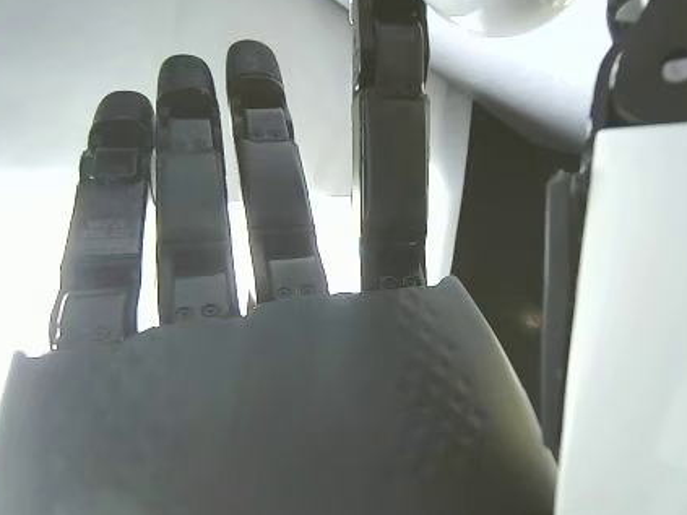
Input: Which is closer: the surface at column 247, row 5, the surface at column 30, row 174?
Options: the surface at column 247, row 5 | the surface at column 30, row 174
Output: the surface at column 30, row 174
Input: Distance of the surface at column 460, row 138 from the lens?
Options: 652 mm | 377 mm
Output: 652 mm
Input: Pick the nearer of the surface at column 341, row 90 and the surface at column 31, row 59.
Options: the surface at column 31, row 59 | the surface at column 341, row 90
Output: the surface at column 31, row 59
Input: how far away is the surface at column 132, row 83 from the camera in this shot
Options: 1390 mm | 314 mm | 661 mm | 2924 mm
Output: 314 mm
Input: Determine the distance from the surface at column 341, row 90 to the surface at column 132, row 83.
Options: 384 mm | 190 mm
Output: 190 mm
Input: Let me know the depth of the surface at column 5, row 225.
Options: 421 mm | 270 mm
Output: 270 mm
